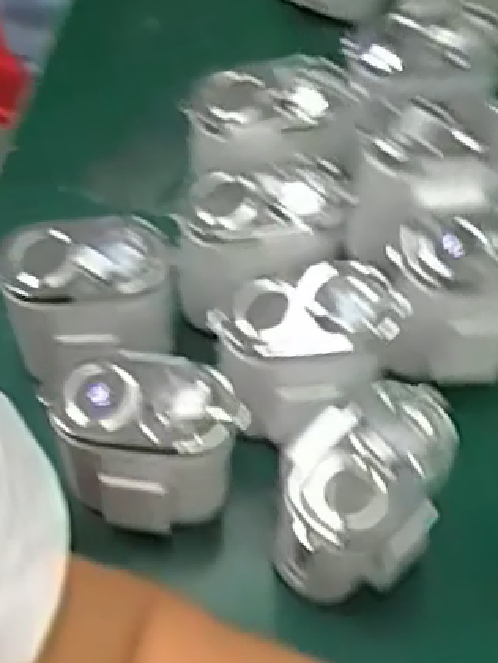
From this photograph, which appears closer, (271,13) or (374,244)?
(374,244)

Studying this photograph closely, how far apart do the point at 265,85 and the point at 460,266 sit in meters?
0.12

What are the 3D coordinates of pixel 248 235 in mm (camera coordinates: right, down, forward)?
(-1, -39, 395)

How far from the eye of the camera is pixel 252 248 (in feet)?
1.30

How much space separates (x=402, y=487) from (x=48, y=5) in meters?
0.62

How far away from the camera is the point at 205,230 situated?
395 mm

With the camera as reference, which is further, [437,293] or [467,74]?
[467,74]

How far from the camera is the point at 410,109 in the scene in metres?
0.42

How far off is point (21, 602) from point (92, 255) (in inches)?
6.45

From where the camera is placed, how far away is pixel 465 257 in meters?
0.39

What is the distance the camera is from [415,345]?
410mm

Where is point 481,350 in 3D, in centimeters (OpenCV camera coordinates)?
(9.8, 0.9, 41.9)

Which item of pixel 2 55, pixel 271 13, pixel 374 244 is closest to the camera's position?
pixel 374 244

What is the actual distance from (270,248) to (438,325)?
7.5 centimetres

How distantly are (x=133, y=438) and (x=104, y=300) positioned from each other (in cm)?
6.3

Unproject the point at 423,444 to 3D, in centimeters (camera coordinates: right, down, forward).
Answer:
(6.3, 4.2, 35.5)

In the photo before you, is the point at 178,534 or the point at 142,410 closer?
the point at 142,410

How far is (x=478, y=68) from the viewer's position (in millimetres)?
448

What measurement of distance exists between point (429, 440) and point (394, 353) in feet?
0.22

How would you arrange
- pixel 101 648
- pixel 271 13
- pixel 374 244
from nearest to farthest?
pixel 101 648
pixel 374 244
pixel 271 13

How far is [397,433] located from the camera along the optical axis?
357mm

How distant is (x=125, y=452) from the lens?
1.142ft

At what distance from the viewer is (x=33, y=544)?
25.3 cm
